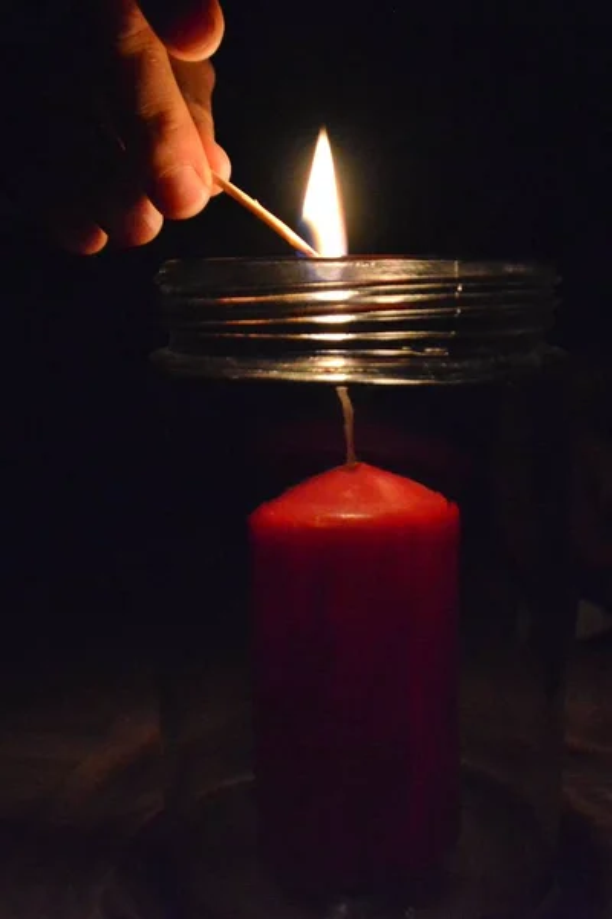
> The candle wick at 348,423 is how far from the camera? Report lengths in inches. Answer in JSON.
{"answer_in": 19.5}
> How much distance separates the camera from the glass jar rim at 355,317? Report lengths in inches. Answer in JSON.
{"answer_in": 18.7}
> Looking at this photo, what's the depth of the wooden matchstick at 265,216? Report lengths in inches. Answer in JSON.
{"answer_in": 18.9}
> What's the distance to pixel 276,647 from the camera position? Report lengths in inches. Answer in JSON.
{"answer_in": 19.3}
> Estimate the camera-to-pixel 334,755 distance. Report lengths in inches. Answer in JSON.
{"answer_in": 19.3}
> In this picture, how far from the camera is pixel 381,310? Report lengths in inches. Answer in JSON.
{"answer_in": 18.7}
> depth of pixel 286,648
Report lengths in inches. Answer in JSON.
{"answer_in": 19.2}
